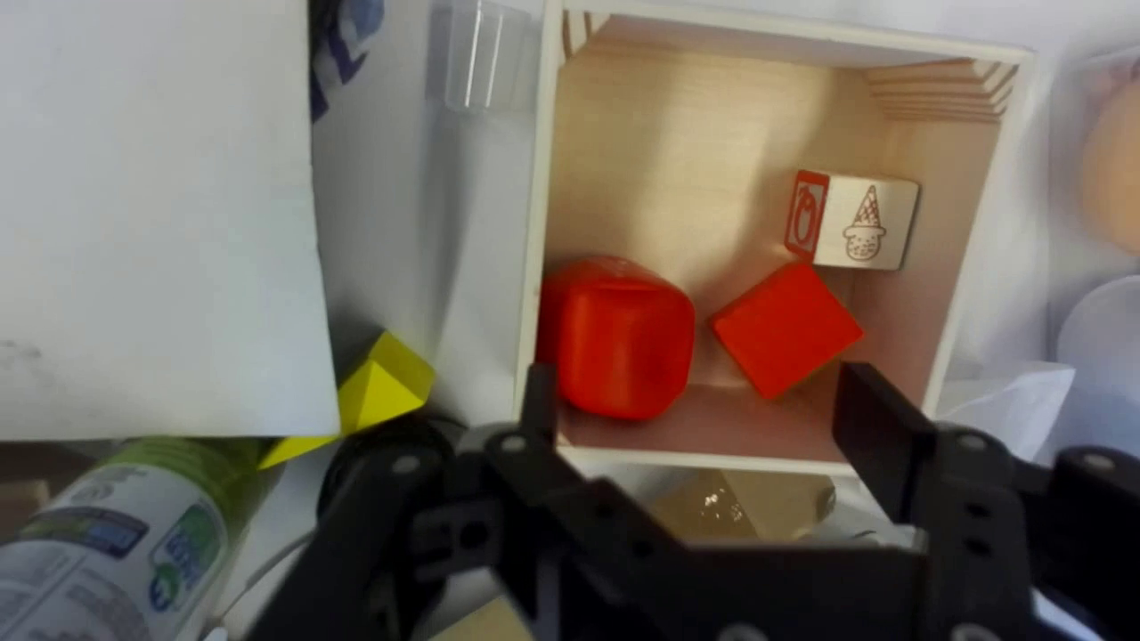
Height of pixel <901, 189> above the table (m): 0.033
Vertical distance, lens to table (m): 0.239
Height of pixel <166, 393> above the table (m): 0.044
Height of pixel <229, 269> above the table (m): 0.050
